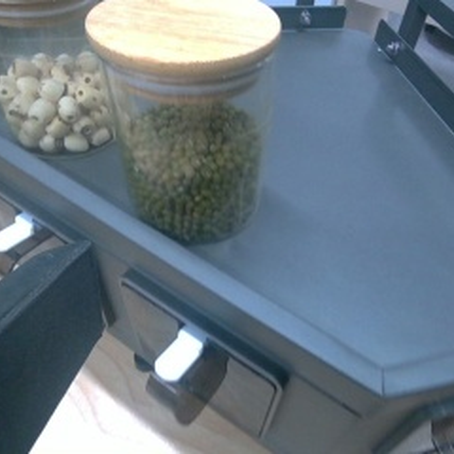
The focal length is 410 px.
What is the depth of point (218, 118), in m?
0.141
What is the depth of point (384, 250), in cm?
18.6
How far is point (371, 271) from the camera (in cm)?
17.8
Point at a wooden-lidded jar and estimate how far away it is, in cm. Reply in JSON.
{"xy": [186, 52], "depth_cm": 12.6}
